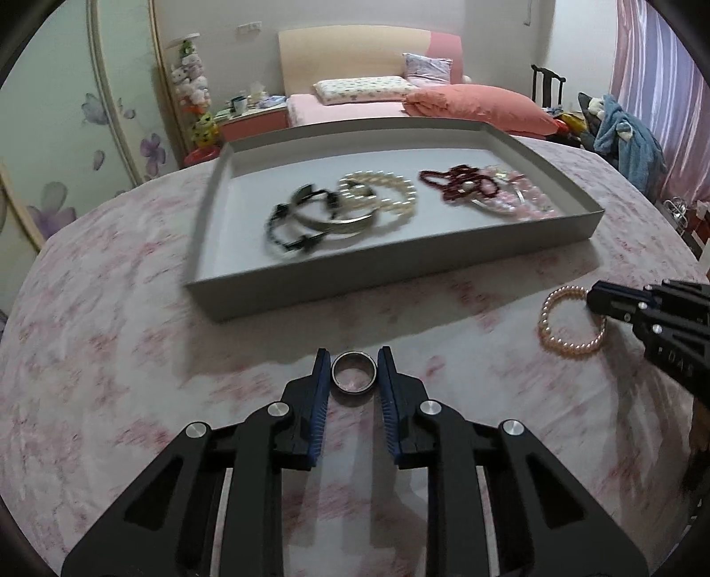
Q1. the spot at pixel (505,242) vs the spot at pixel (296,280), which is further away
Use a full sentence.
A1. In this photo, of the spot at pixel (505,242) and the spot at pixel (296,280), the more distant one is the spot at pixel (505,242).

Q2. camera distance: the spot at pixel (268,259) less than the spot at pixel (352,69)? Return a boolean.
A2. true

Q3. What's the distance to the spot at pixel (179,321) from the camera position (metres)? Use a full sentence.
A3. Looking through the camera, the spot at pixel (179,321) is about 0.142 m away.

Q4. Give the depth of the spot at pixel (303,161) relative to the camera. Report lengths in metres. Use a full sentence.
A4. The spot at pixel (303,161) lies at roughly 0.258 m from the camera.

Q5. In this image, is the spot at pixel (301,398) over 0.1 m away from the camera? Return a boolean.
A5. false

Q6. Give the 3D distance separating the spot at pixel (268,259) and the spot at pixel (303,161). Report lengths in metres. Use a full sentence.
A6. The straight-line distance between the spot at pixel (268,259) and the spot at pixel (303,161) is 0.143 m.

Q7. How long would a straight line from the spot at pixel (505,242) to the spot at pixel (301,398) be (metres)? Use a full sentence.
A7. The segment joining the spot at pixel (505,242) and the spot at pixel (301,398) has a length of 0.146 m.

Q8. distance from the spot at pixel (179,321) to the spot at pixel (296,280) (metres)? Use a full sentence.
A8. A string stretched from the spot at pixel (179,321) to the spot at pixel (296,280) would measure 0.084 m.

